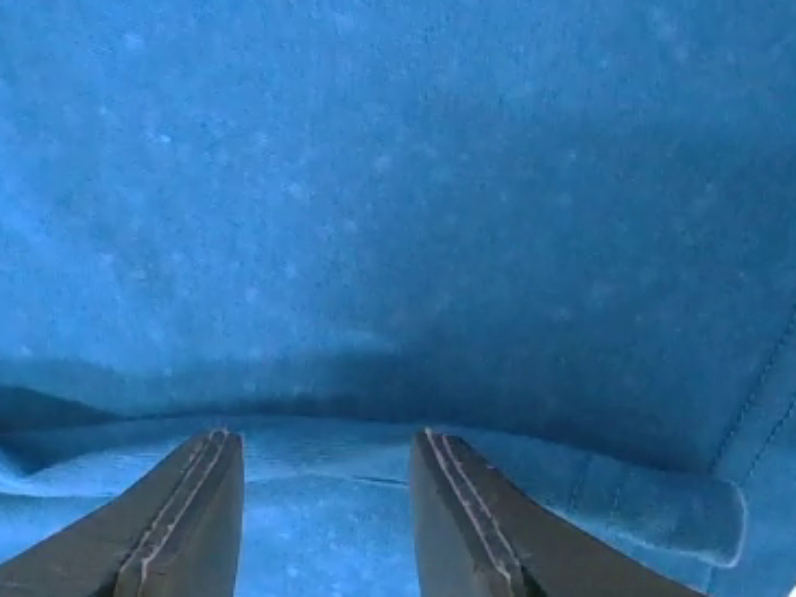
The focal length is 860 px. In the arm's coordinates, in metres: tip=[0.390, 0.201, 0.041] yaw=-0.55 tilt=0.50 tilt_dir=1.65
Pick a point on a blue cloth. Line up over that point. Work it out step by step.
Blue cloth: pixel (585, 140)
Going straight down, the gripper lands at: (357, 357)
Error right in the picture: about 0.038 m
Error up in the picture: about 0.048 m
Picture right, in the arm's axes = (cos(yaw), sin(yaw)) = (cos(-0.55), sin(-0.55)) = (0.853, -0.523)
Picture up, in the arm's axes = (-sin(yaw), cos(yaw)) = (0.523, 0.853)
Move = error right * picture right + error up * picture up = 0.038 * (0.853, -0.523) + 0.048 * (0.523, 0.853) = (0.058, 0.021) m
New position = tip + move = (0.390, 0.201) + (0.058, 0.021) = (0.448, 0.222) m
Length of the move = sqrt(0.058^2 + 0.021^2) = 0.062 m
Already lined up (within 0.02 m)? 0.062 >= 0.02, so no
